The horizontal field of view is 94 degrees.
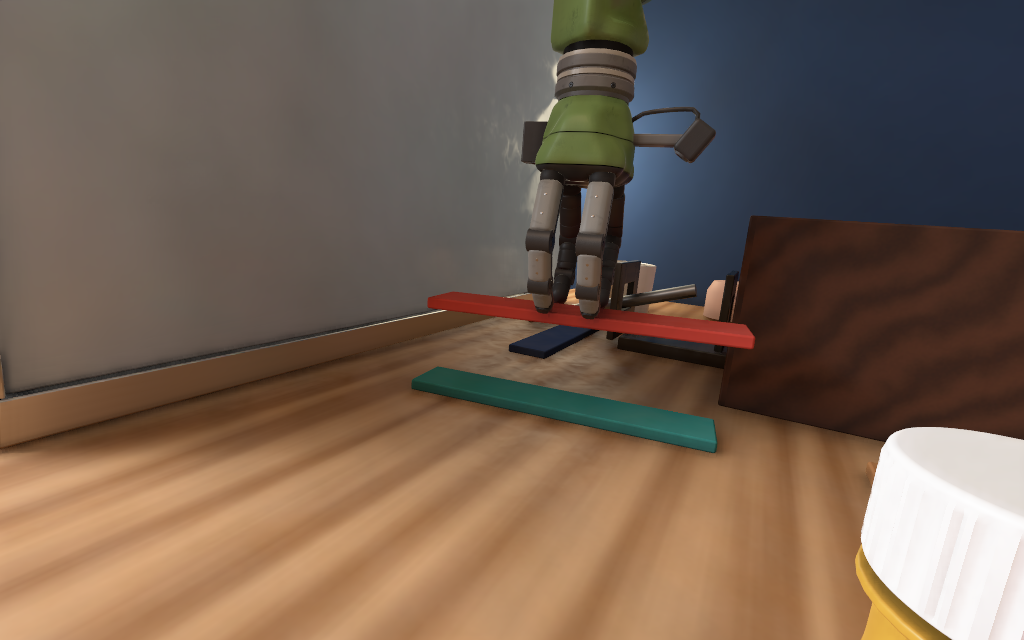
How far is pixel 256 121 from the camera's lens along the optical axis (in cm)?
39.6

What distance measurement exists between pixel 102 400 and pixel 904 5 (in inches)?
53.11

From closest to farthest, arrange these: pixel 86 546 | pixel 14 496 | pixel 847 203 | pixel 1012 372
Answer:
pixel 86 546 → pixel 14 496 → pixel 1012 372 → pixel 847 203

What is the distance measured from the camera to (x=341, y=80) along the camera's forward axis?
46.4 centimetres

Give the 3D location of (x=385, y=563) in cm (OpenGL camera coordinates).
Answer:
(-5.7, -11.0, -21.7)

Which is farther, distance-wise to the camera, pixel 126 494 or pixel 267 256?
pixel 267 256

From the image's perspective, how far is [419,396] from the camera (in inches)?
16.65

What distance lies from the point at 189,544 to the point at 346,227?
1.131ft

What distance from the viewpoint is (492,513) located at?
26.1 centimetres

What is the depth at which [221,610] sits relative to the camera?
185 mm

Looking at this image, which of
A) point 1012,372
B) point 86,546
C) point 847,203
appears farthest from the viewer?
point 847,203

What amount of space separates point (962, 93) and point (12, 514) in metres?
1.36

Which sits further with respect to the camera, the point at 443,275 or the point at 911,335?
the point at 443,275

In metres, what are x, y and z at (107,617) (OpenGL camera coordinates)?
(-0.150, -0.110, -0.178)

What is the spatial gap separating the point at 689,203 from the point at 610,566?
105.6 cm

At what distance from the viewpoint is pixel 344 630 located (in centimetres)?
18.1

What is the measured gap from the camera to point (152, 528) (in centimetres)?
22.7

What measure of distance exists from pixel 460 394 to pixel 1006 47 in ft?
3.83

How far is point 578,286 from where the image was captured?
0.35 metres

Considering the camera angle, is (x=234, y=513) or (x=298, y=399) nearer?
(x=234, y=513)

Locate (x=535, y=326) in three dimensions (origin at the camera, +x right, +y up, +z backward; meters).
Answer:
(0.037, -0.010, -0.761)

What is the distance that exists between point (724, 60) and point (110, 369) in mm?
1209

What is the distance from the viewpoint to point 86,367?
12.61 inches
